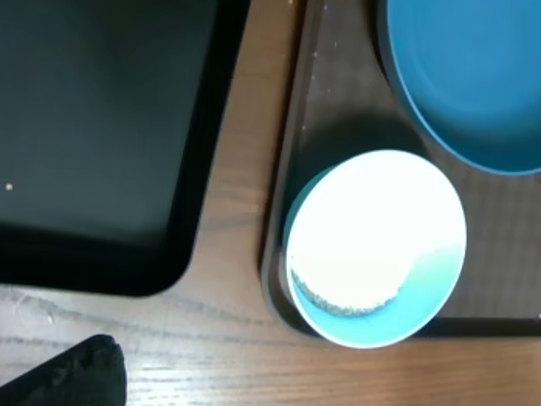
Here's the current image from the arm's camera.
Please report how much more distance separates the camera from the white bowl seen at column 377, row 250 than from pixel column 103, row 37. Use a full sentence.

The white bowl seen at column 377, row 250 is more remote from the camera than pixel column 103, row 37 by 5.3 cm.

How far does the camera sit from pixel column 437, row 112? Use a full sentence.

Seen from the camera, pixel column 437, row 112 lies at a depth of 33.6 cm.

Which one's further back, the black tray seen at column 10, row 90 or pixel column 447, row 0? Use a full sentence.

Given the black tray seen at column 10, row 90 and pixel column 447, row 0, the farther one from the lens is pixel column 447, row 0.

Check: pixel column 462, row 307 nearer than 70 cm to camera? Reply YES or NO.

YES.

How far would I have to move to get from pixel column 462, row 307 to the white bowl seen at column 377, row 250 in a straight line? Use a full sentence.

In the real scene, pixel column 462, row 307 and the white bowl seen at column 377, row 250 are separated by 10.2 cm, point to point.

Next, the distance between the black tray seen at column 10, row 90 and pixel column 512, row 132. Use a full sentence.

The segment joining the black tray seen at column 10, row 90 and pixel column 512, row 132 has a length of 31.3 cm.

Estimate depth: pixel column 512, row 132. Use a full sentence.

In camera coordinates, pixel column 512, row 132 has a depth of 34.3 cm.

How far away does pixel column 484, row 202 sit from the point where this was shot? Use a full sentence.

Looking through the camera, pixel column 484, row 202 is about 36.4 cm away.

